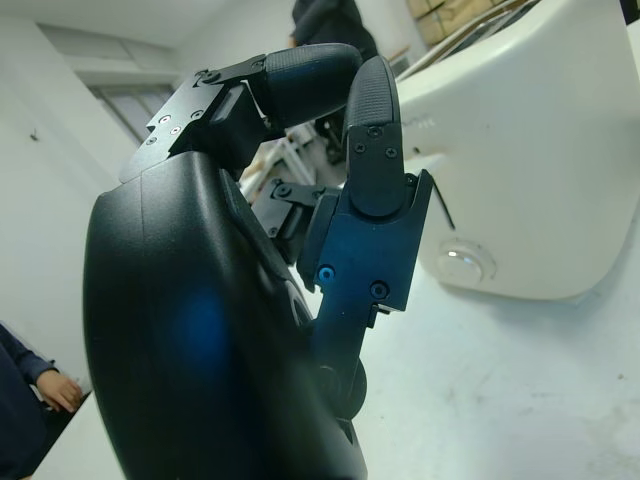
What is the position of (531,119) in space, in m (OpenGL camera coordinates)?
(0.100, 0.052, -0.135)

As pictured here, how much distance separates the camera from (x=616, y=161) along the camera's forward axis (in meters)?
0.159

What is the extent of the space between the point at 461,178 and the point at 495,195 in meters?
0.020

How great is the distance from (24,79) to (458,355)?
93.38 inches

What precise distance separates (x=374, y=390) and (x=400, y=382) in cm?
2.1

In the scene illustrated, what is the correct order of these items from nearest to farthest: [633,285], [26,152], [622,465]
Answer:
[622,465] → [633,285] → [26,152]

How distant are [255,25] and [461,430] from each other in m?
3.510

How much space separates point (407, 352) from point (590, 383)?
108mm

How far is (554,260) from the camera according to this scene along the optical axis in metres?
0.172

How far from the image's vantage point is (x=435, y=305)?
25.1 centimetres

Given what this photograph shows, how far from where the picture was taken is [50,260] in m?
1.389

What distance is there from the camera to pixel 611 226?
173 millimetres

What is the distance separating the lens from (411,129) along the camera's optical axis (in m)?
0.167

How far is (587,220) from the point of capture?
16.3 cm

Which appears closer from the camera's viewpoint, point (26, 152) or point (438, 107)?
point (438, 107)

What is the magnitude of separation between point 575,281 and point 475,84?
13.7 cm

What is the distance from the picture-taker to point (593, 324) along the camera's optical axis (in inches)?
6.92

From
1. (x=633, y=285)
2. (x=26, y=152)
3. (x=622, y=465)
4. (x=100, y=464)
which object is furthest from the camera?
(x=26, y=152)

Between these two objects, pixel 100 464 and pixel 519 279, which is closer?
pixel 519 279

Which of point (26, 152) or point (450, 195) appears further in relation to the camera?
point (26, 152)

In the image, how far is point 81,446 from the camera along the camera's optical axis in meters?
0.391

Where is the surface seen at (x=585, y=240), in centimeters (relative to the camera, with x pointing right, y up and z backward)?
(15.5, -0.5, -16.7)

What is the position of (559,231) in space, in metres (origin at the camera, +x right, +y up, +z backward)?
(0.136, 0.001, -0.163)
